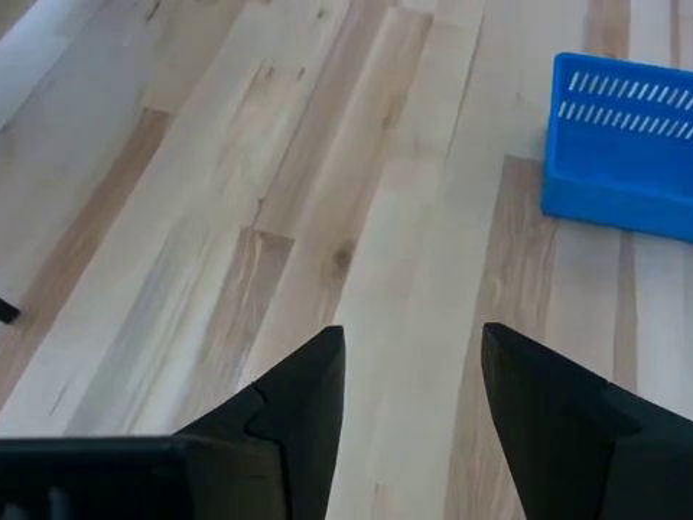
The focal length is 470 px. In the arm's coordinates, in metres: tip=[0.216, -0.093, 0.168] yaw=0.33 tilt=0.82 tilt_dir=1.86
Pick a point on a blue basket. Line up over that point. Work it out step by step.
Blue basket: pixel (672, 163)
Going straight down, the gripper lands at: (375, 439)
Offset right in the picture ≈ 0.233 m
Offset up in the picture ≈ 0.200 m
Picture right, in the arm's axes = (cos(yaw), sin(yaw)) = (cos(0.33), sin(0.33)) = (0.946, 0.324)
Picture up, in the arm's axes = (-sin(yaw), cos(yaw)) = (-0.324, 0.946)
Move = offset right * picture right + offset up * picture up = 0.233 * (0.946, 0.324) + 0.200 * (-0.324, 0.946) = (0.156, 0.265) m
New position = tip + move = (0.216, -0.093) + (0.156, 0.265) = (0.372, 0.172) m
Distance to move = sqrt(0.156^2 + 0.265^2) = 0.308 m
Lined up already (within 0.02 m)? 0.308 >= 0.02, so no
